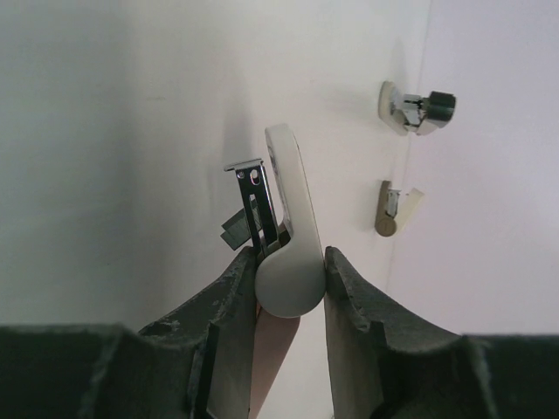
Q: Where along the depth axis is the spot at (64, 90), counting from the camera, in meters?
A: approx. 0.095 meters
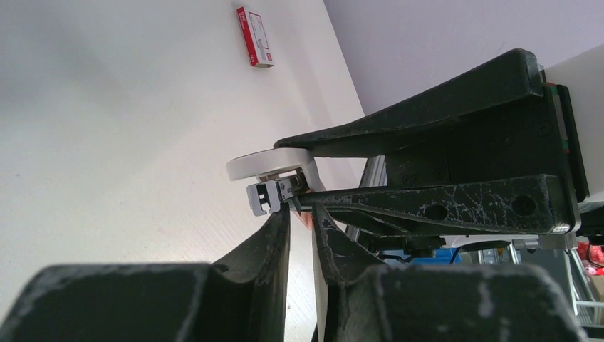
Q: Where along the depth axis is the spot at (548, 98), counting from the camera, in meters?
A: approx. 0.123 meters
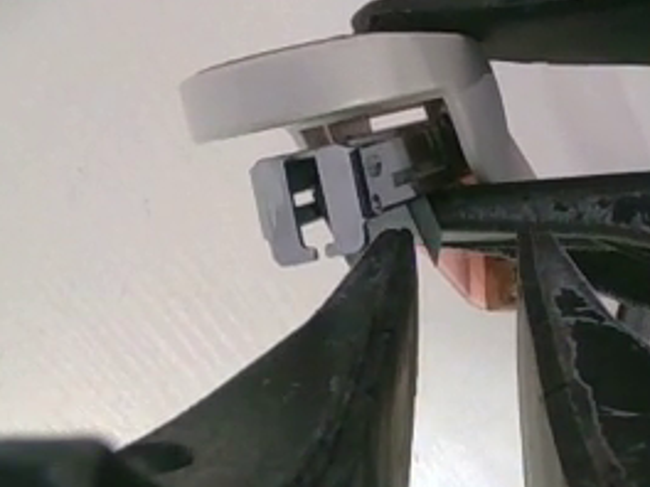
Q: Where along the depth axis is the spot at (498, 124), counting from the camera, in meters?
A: approx. 0.166 meters
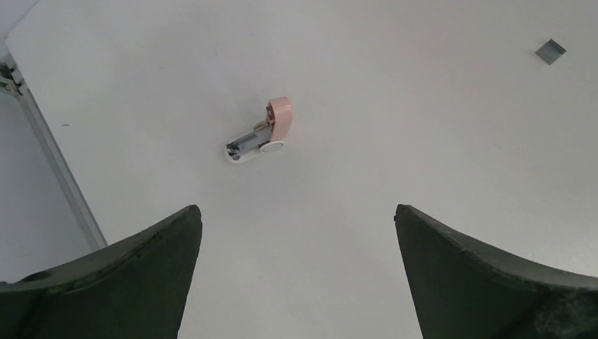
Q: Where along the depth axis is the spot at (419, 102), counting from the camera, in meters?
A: approx. 0.307 meters
